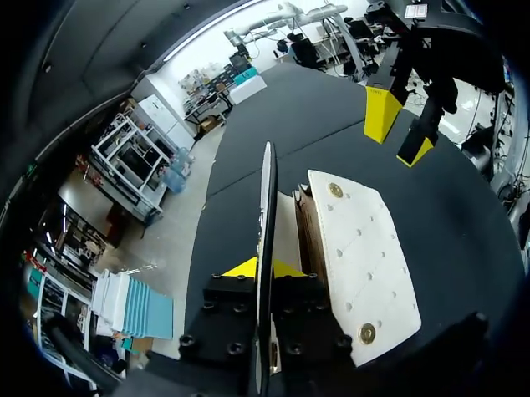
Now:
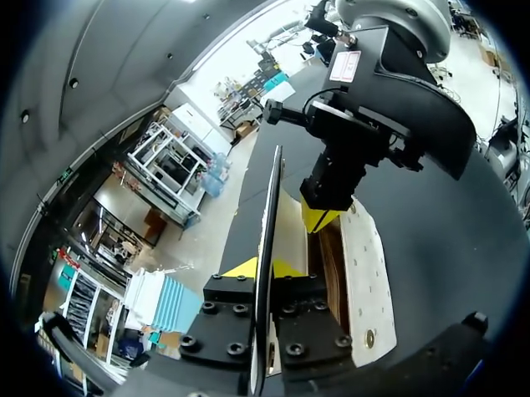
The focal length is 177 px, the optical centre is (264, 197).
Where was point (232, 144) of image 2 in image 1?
[196, 138]
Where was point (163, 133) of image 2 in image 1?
[127, 125]
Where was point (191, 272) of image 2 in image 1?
[155, 272]
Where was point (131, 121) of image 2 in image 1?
[98, 111]
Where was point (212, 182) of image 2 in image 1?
[174, 177]
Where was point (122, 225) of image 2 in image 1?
[85, 223]
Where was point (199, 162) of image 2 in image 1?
[162, 156]
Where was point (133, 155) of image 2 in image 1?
[96, 148]
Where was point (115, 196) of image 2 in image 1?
[78, 192]
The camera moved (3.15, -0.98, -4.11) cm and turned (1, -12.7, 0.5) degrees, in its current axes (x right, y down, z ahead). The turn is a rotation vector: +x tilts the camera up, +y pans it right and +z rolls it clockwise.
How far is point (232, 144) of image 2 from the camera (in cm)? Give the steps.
Match in image 1: (196, 138)
Lens distortion: too large to triangulate
Depth ≈ 506.0 cm
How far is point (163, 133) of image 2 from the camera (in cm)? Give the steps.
Match in image 1: (127, 125)
Lens distortion: too large to triangulate
Depth ≈ 345.3 cm
